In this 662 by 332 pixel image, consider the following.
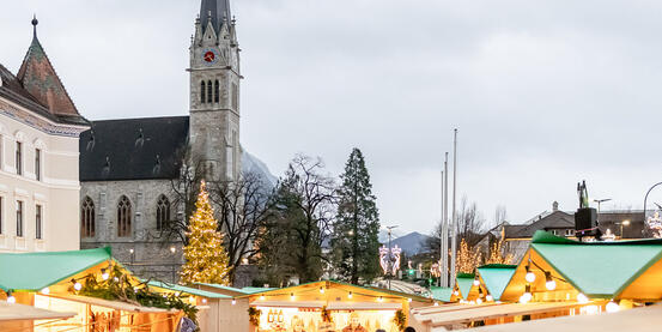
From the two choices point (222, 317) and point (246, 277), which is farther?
point (246, 277)

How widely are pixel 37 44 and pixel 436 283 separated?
30777mm

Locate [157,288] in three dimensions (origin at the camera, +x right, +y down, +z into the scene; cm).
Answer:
(-298, 209, 1389)

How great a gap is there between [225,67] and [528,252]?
59.9 metres

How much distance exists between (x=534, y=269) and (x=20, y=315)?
23.7 ft

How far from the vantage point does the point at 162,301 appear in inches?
513

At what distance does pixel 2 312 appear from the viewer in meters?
6.73

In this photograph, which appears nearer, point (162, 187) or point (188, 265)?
point (188, 265)

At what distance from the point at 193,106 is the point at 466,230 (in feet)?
80.0

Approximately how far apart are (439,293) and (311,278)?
942 inches

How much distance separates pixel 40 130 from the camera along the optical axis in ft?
119

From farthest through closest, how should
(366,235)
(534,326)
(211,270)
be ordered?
(366,235) → (211,270) → (534,326)

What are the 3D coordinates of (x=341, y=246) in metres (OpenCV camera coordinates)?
(0.68, 5.65, 58.48)

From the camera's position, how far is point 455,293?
75.4ft

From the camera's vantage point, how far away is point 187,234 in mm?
56155

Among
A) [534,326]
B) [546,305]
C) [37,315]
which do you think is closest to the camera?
[534,326]

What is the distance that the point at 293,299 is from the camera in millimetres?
22449

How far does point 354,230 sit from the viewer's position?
196 feet

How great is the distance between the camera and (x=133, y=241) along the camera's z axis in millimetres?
66552

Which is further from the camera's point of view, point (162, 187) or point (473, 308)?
point (162, 187)

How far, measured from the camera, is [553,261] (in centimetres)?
964

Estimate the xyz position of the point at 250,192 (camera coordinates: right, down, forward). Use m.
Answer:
(-5.61, 1.83, 57.19)

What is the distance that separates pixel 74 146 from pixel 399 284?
732 inches
